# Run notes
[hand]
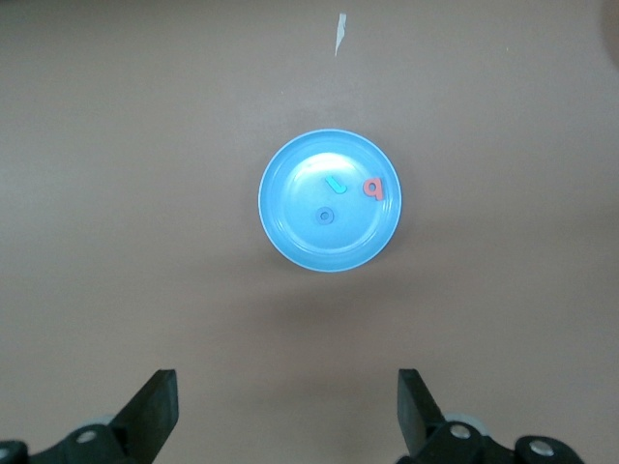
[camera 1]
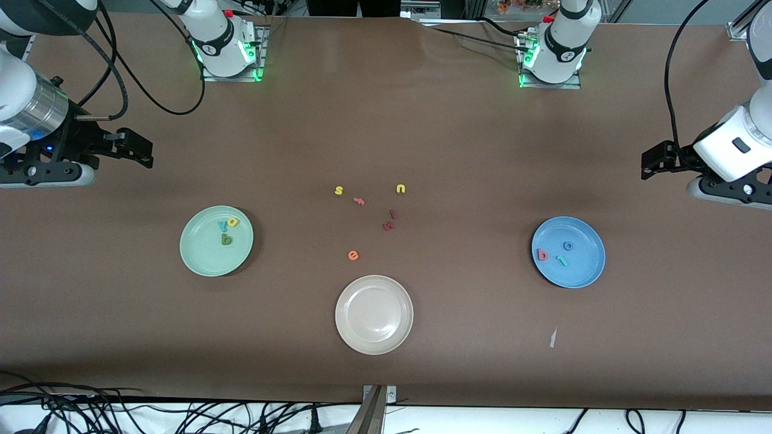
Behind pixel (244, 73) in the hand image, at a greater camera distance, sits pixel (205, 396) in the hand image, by 88 millimeters.
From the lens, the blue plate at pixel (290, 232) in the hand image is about 545 millimeters away.
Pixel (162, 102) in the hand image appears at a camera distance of 530 millimeters.
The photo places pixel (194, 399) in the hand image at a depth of 609 millimeters.
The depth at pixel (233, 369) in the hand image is 597 millimeters.
